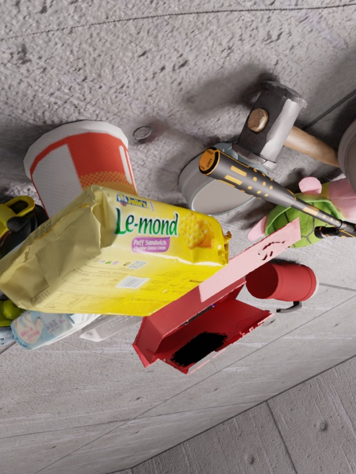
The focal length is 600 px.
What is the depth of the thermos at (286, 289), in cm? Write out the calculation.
Edges: (245, 285), (318, 285)
True span parallel to the image plane ≈ 15.2 cm
Span in pixels = 318 - 245 = 73 px
Depth = focal length × true span / span in pixels = 600 × 15.2 / 73 = 124.9 cm
